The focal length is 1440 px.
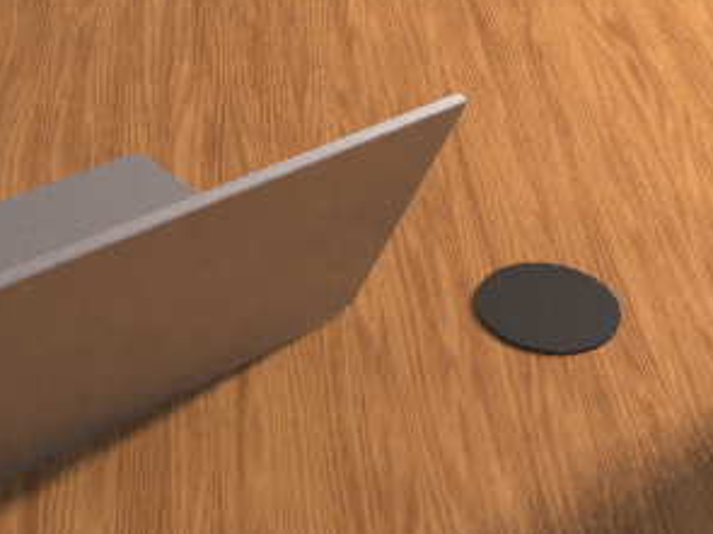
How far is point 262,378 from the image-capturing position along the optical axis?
36.97 inches

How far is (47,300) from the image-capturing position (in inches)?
27.73

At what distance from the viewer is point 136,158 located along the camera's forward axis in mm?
1120

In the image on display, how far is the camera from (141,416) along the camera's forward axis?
90.4 cm
